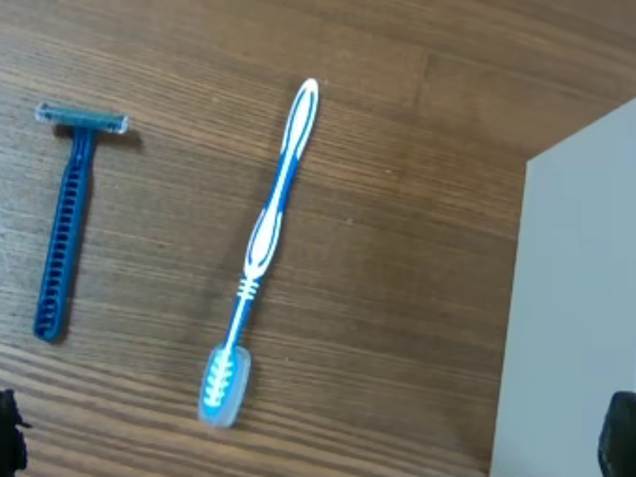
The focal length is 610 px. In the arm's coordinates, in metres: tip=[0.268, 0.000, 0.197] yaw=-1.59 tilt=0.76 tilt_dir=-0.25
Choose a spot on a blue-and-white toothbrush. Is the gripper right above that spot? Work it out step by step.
Blue-and-white toothbrush: pixel (227, 373)
Spot straight below the gripper: (220, 396)
Error right in the picture ≈ 0.003 m
Error up in the picture ≈ 0.010 m
Picture right, in the arm's axes = (cos(yaw), sin(yaw)) = (cos(-1.59), sin(-1.59)) = (-0.019, -1.000)
Picture up, in the arm's axes = (-sin(yaw), cos(yaw)) = (1.000, -0.019)
Move = error right * picture right + error up * picture up = 0.003 * (-0.019, -1.000) + 0.010 * (1.000, -0.019) = (0.010, -0.003) m
Target = tip + move = (0.268, 0.000) + (0.010, -0.003) = (0.278, -0.003) m
Distance to move = sqrt(0.010^2 + (-0.003)^2) = 0.010 m
Lined up (within 0.02 m)? 0.010 < 0.02, so yes
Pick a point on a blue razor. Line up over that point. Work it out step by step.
Blue razor: pixel (90, 122)
Spot straight below the gripper: (220, 396)
Error right in the picture ≈ -0.069 m
Error up in the picture ≈ 0.128 m
Picture right, in the arm's axes = (cos(yaw), sin(yaw)) = (cos(-1.59), sin(-1.59)) = (-0.019, -1.000)
Picture up, in the arm's axes = (-sin(yaw), cos(yaw)) = (1.000, -0.019)
Move = error right * picture right + error up * picture up = -0.069 * (-0.019, -1.000) + 0.128 * (1.000, -0.019) = (0.129, 0.067) m
Target = tip + move = (0.268, 0.000) + (0.129, 0.067) = (0.397, 0.067) m
Distance to move = sqrt(0.129^2 + 0.067^2) = 0.145 m
Lined up before moving (within 0.02 m)? 0.145 >= 0.02, so no
